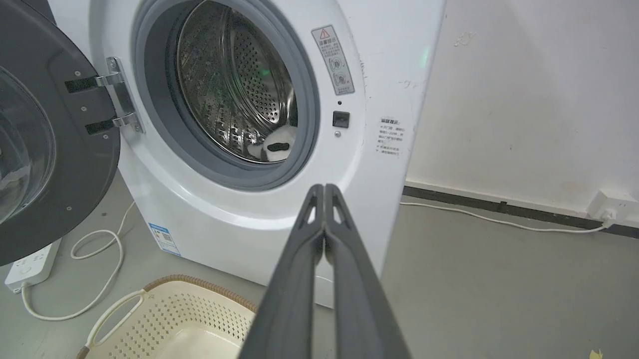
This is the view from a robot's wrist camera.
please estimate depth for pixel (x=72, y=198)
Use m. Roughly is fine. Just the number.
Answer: 0.43
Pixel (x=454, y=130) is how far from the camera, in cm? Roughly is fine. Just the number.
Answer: 79
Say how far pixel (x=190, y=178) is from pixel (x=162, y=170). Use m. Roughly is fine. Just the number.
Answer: 0.07
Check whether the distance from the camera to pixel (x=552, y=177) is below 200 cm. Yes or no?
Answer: Yes
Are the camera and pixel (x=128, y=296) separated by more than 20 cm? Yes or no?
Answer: Yes
